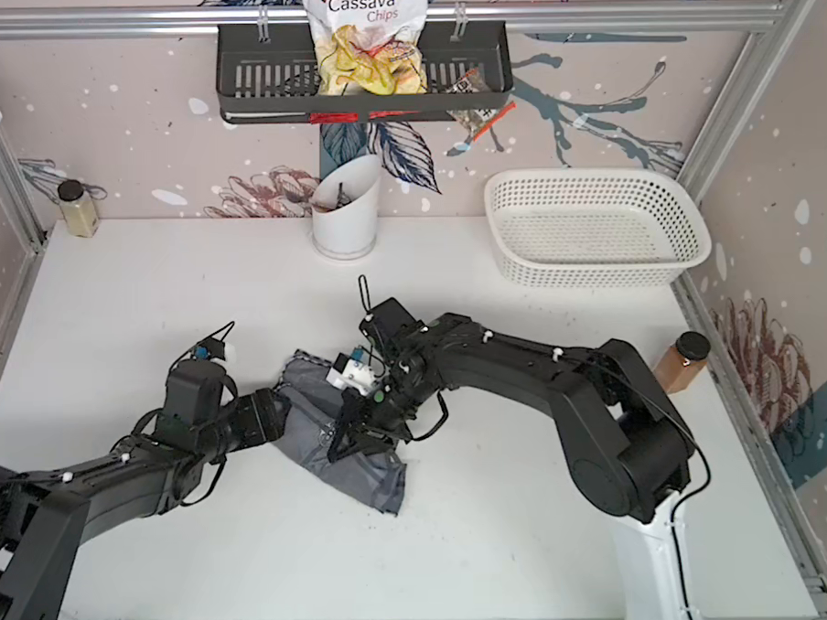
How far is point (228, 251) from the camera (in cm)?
124.5
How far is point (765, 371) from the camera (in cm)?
102.3
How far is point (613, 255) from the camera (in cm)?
117.9
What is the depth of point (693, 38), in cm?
101.8
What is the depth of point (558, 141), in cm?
117.6
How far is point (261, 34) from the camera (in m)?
0.934
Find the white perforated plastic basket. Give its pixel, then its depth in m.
(563, 226), 1.231 m
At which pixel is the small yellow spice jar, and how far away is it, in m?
(79, 206), 1.181 m
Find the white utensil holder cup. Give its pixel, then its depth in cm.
(345, 208), 108.6 cm
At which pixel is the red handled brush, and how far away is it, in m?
(464, 147), 1.179 m
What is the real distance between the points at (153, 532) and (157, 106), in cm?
66.1
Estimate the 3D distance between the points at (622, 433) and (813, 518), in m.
0.606
